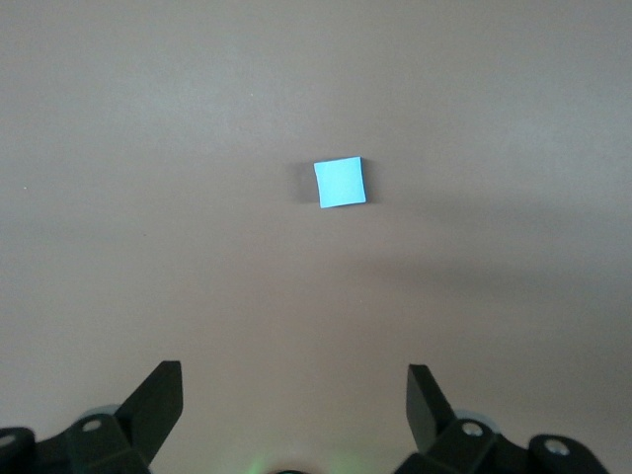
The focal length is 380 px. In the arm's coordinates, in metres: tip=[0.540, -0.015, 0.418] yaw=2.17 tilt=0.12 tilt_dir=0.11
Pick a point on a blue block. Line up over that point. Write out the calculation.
Blue block: pixel (341, 182)
Spot straight below the gripper: (327, 228)
Error right in the image ≈ 0.022 m
Error up in the image ≈ 0.071 m
Image right, in the arm's axes = (cos(yaw), sin(yaw)) = (cos(2.17), sin(2.17)) = (-0.564, 0.826)
Image up, in the arm's axes = (-sin(yaw), cos(yaw)) = (-0.826, -0.564)
Move = error right × image right + error up × image up = 0.022 × (-0.564, 0.826) + 0.071 × (-0.826, -0.564) = (-0.071, -0.022) m
New position = tip + move = (0.540, -0.015) + (-0.071, -0.022) = (0.469, -0.037) m
Distance to move = √((-0.071)² + (-0.022)²) = 0.074 m
Lined up before the move (within 0.02 m)? 0.074 ≥ 0.02, so no
